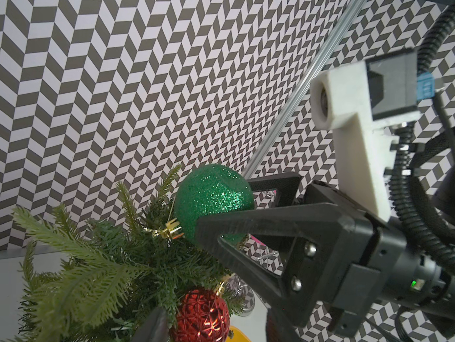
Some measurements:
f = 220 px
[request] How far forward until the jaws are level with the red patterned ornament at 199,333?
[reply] 4.7 centimeters
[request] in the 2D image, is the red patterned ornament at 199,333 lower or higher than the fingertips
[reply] lower
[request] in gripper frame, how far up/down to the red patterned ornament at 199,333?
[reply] 9.0 centimeters down
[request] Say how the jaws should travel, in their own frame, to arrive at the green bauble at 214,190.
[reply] 0.7 centimeters right, 2.4 centimeters up and 6.0 centimeters forward
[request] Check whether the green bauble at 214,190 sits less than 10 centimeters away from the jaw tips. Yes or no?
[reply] yes
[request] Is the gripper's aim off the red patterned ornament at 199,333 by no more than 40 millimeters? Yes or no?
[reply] no
